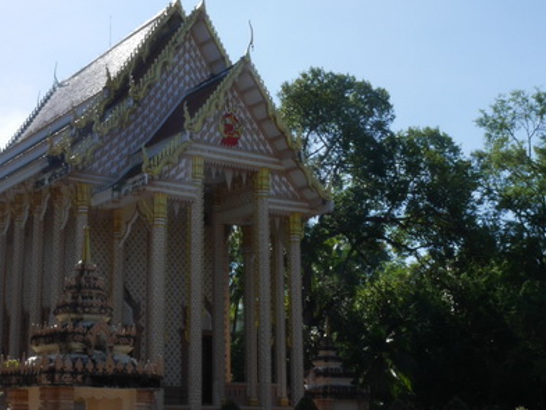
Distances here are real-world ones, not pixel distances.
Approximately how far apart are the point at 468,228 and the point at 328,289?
611 centimetres

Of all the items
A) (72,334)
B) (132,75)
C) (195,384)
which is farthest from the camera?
(132,75)

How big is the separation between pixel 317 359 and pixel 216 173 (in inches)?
245

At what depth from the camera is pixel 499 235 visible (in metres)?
40.6

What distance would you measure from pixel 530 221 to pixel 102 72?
719 inches

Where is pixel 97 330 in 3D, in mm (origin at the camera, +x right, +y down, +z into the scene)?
(-3144, 2237, 17883)

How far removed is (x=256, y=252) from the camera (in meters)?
27.0

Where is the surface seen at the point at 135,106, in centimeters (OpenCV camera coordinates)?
(-379, -271, 2736)

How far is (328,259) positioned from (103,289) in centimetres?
2419

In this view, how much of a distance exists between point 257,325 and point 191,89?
23.6 feet

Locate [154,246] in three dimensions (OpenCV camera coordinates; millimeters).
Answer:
(-2875, 1007, 24233)

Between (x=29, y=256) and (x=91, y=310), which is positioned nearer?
(x=91, y=310)

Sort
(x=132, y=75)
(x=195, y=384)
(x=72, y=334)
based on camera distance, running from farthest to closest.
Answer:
(x=132, y=75) > (x=195, y=384) > (x=72, y=334)

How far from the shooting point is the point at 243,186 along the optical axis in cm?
2793

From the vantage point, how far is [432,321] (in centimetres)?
3794

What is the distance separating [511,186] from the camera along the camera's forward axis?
40445 millimetres

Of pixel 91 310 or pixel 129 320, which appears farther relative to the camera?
pixel 129 320

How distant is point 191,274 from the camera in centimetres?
2505

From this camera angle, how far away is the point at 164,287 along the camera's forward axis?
2624cm

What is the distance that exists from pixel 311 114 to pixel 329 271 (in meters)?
6.61

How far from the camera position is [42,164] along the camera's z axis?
1047 inches

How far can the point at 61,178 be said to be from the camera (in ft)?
83.4

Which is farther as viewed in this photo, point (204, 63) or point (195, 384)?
point (204, 63)
